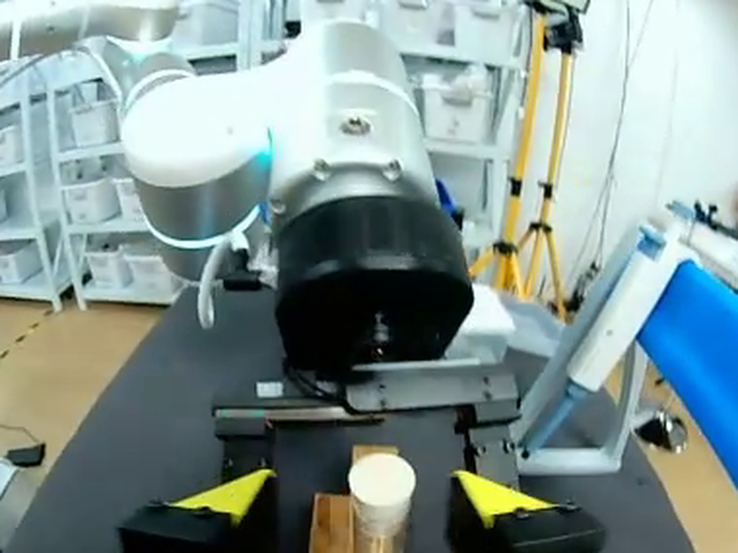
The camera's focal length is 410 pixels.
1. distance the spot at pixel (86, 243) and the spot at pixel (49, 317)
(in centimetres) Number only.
52.4
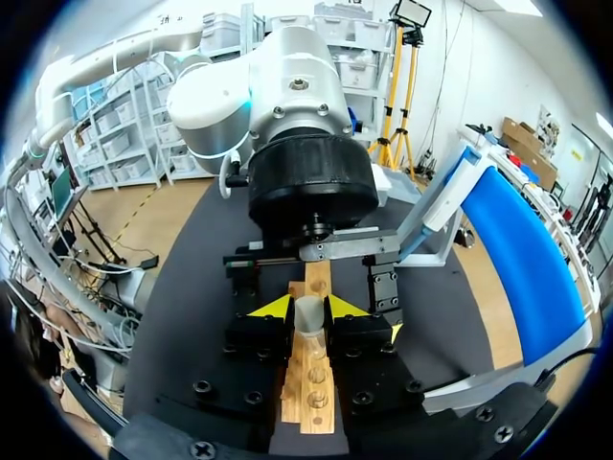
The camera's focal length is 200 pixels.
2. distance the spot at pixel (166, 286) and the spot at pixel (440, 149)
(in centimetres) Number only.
294.5
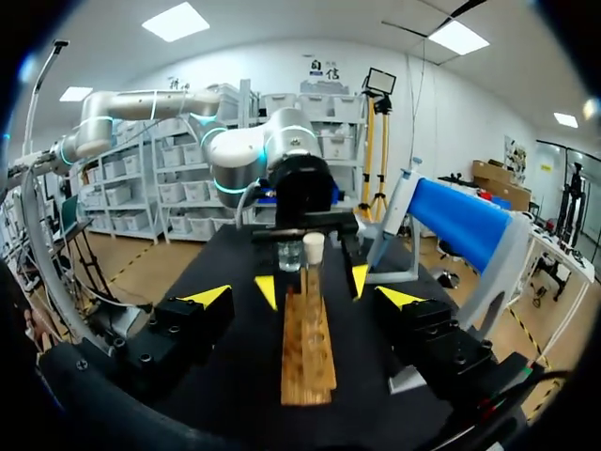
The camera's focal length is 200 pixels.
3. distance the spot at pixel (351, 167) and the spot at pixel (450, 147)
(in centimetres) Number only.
166.3
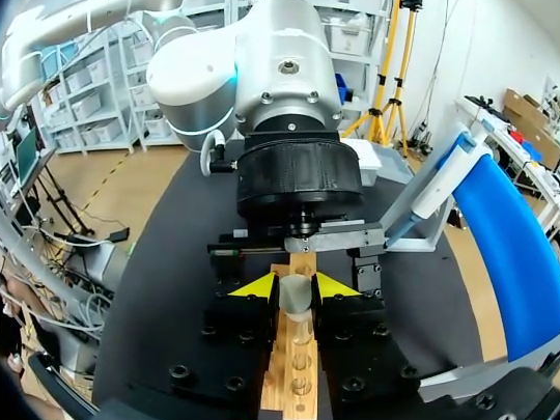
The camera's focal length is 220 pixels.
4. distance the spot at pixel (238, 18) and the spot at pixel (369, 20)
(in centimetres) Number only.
116.2
